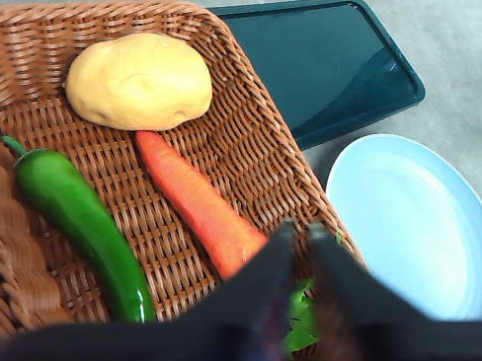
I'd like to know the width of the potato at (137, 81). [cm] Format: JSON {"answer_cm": 6.3}
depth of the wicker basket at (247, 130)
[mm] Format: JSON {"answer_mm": 337}
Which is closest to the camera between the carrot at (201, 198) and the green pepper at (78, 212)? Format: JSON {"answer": "green pepper"}
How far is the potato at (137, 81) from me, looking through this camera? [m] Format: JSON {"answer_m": 0.279}
